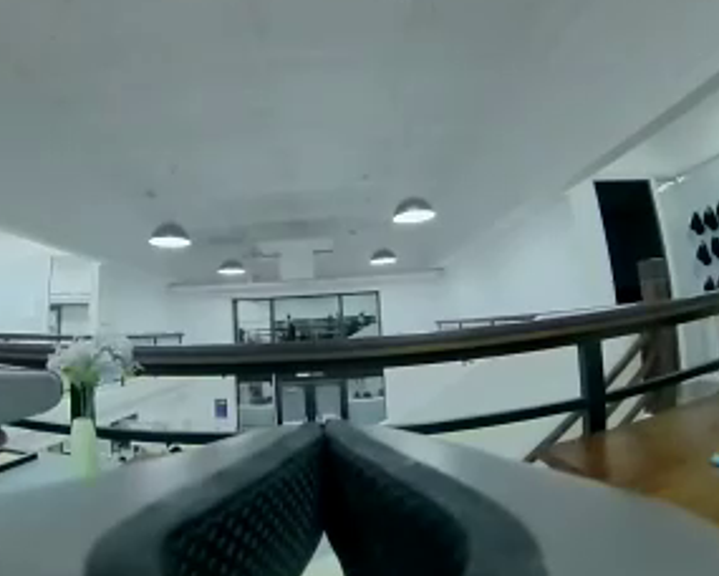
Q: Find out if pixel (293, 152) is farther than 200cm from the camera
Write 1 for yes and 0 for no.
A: 1
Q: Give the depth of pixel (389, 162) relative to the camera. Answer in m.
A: Roughly 4.774m.
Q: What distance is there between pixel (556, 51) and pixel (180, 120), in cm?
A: Roughly 365.8cm.
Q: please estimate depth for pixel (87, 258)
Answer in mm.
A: Roughly 5317mm.
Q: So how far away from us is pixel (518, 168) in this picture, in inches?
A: Roughly 149.6in.
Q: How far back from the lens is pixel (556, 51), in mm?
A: Roughly 2759mm.
